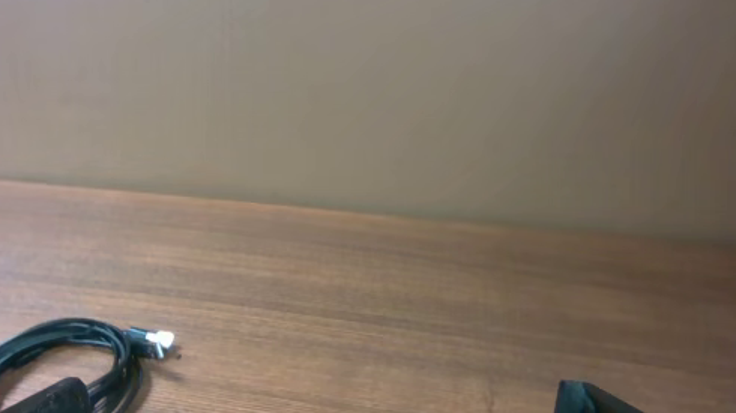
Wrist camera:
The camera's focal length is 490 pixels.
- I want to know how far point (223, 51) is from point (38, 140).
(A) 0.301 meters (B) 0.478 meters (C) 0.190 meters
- A
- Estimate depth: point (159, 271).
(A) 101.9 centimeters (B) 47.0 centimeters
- B
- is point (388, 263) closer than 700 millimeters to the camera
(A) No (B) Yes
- B
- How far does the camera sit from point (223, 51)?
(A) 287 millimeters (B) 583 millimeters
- B
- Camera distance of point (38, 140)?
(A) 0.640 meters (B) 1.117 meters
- A
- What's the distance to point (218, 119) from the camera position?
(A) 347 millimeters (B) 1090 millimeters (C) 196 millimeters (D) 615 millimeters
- D
